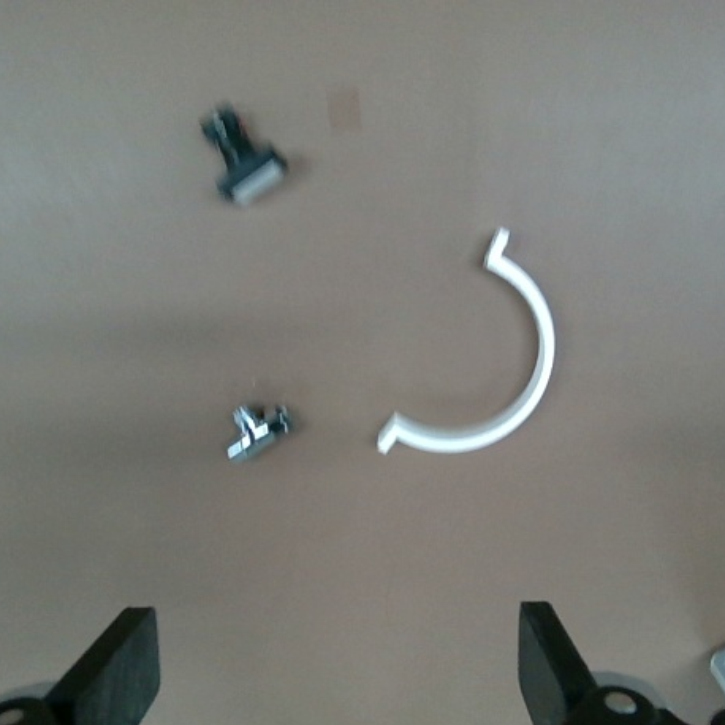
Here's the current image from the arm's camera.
side-to-side offset of the curved white strip at column 401, row 428 from fingertips
Give it in cm. Reply in plain English.

The TCP must translate sideways to align with the curved white strip at column 401, row 428, by 3cm to the right.

Camera-to-curved white strip at column 401, row 428 range? Give it in cm. Reply in plain English.

In this image, the depth of the curved white strip at column 401, row 428 is roughly 51cm.

